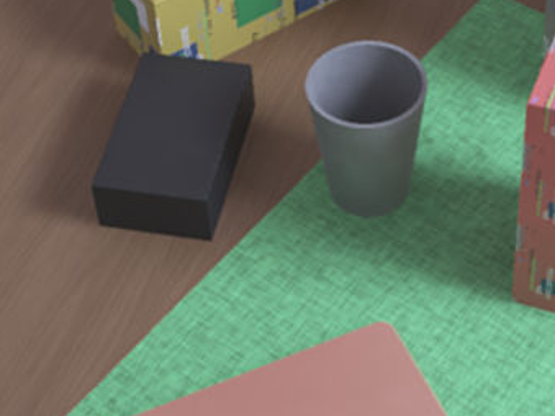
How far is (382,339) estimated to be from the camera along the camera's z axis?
1.02 m

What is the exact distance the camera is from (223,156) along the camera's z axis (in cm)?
109.5

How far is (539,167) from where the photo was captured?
95.2cm

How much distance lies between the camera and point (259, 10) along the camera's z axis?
1.20 meters

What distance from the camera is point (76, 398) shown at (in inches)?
40.25

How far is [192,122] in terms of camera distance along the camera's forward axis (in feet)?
3.64

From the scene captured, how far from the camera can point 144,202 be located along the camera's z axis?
1080mm

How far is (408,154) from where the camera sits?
1.06 meters
